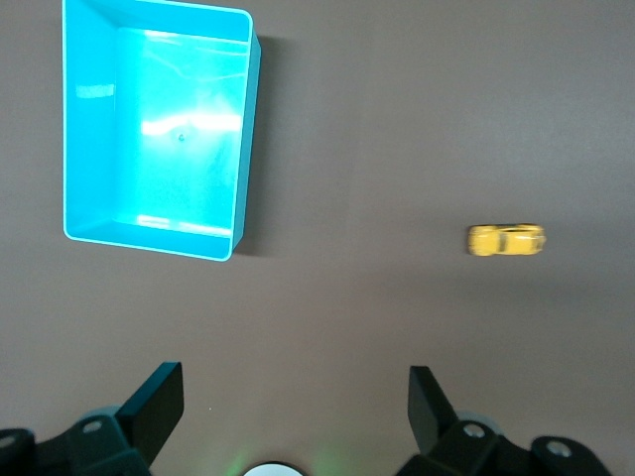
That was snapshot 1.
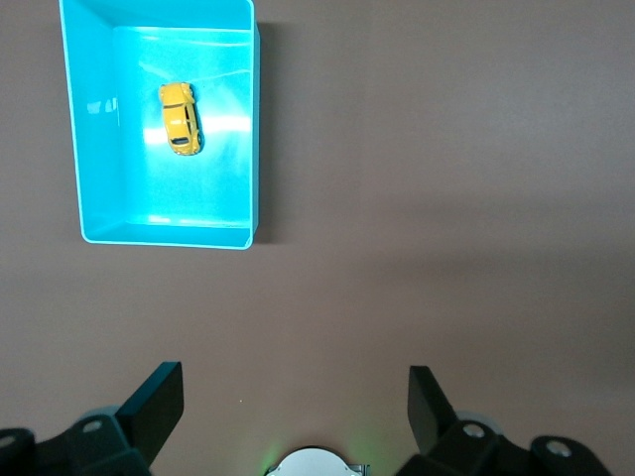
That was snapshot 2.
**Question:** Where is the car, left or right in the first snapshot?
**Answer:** right

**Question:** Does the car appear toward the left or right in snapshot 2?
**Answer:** left

